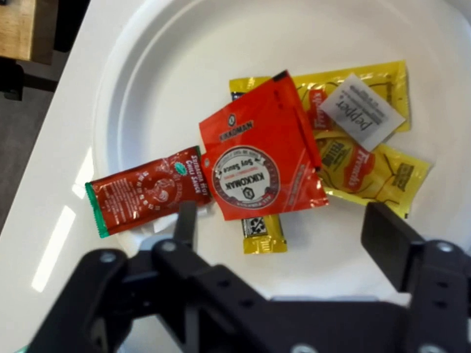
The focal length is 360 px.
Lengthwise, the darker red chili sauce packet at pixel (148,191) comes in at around 7.4 cm.
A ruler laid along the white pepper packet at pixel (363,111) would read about 3.8 cm.
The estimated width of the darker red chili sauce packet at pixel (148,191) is 3.5 cm.
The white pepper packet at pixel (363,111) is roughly 2.5 cm across.
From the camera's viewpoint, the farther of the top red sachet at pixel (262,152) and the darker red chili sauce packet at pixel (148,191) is the darker red chili sauce packet.
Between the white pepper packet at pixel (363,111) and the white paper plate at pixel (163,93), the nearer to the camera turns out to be the white pepper packet.
